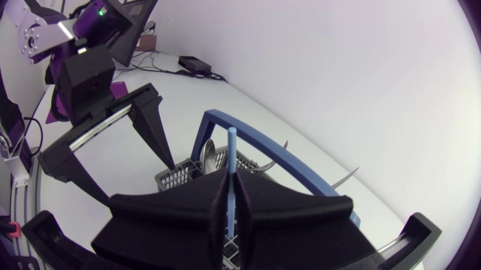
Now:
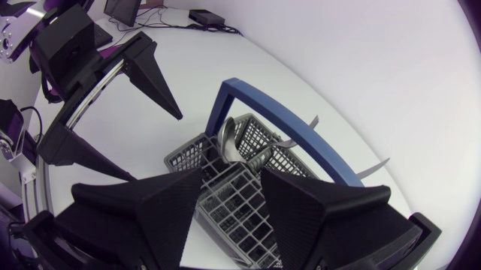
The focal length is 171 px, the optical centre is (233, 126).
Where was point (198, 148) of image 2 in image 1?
[185, 171]
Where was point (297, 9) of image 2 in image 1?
[276, 54]
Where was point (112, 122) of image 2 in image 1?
[106, 151]
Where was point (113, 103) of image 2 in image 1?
[108, 135]
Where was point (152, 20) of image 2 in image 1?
[144, 63]
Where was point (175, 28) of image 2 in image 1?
[165, 72]
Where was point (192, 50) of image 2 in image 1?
[180, 95]
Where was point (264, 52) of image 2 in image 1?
[247, 98]
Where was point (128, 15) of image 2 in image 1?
[125, 55]
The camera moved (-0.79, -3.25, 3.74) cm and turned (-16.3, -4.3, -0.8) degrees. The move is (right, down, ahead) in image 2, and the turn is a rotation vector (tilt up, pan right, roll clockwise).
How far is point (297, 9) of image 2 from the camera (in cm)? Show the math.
Match in image 1: (276, 54)
Lens distortion: too large to triangulate
Depth by eye ≈ 54.1 cm
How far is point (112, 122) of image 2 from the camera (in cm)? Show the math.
Match in image 1: (106, 151)
Lens distortion: too large to triangulate
Depth by eye ≈ 32.0 cm
